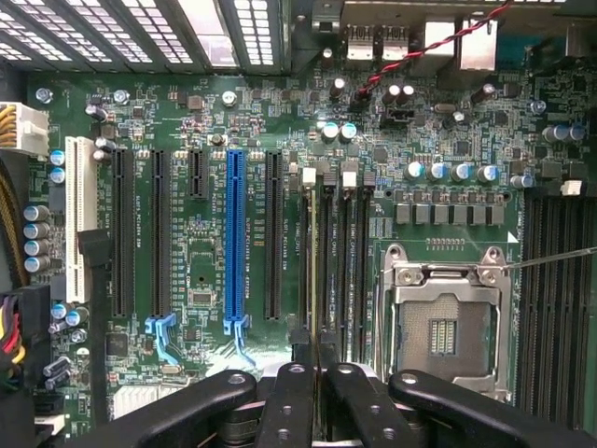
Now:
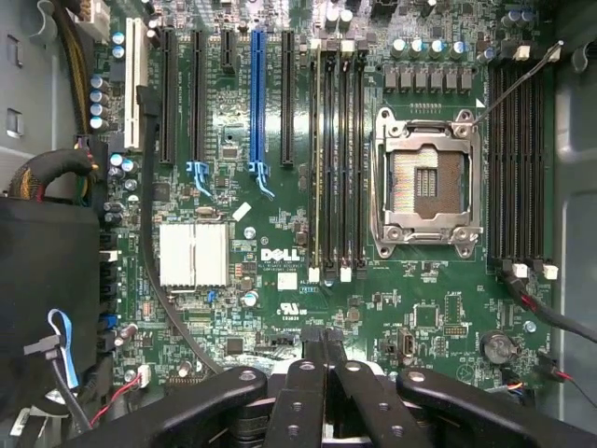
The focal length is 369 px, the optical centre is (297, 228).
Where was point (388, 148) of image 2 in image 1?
[398, 299]
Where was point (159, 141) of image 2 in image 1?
[112, 284]
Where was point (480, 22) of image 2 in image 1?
[517, 136]
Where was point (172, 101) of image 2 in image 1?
[127, 235]
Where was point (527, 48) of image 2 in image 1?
[578, 183]
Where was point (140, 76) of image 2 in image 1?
[85, 209]
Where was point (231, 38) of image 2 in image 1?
[201, 161]
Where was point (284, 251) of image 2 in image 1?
hidden
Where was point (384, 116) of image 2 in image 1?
[394, 253]
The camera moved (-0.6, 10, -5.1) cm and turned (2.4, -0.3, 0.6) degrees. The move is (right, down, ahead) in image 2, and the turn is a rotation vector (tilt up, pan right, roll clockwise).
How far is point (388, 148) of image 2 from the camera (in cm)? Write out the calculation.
Same point in image 1: (398, 299)
Lens distortion: small
With the camera's turn undone = (398, 299) rotated by (-2.4, 0.3, -0.6) degrees = (402, 314)
Shift in y = 314 − 148 = 166 px
Pixels from centre = 314 − 228 = 86 px
Depth = (focal length × move down − pixels from centre × move ahead) / shift = (369 × 10 − 86 × (-5.1)) / 166 = (3690 − (-438.6)) / 166 = 4128.6 / 166 = 24.9 cm
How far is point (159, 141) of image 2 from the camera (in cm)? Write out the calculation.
Same point in image 1: (112, 284)
Lens distortion: small
With the camera's turn undone = (112, 284) rotated by (-2.4, 0.3, -0.6) degrees = (114, 302)
Shift in y = 302 − 141 = 161 px
Pixels from centre = 302 − 228 = 74 px
Depth = (focal length × move down − pixels from centre × move ahead) / shift = (369 × 10 − 74 × (-5.1)) / 161 = (3690 − (-377.4)) / 161 = 4067.4 / 161 = 25.3 cm
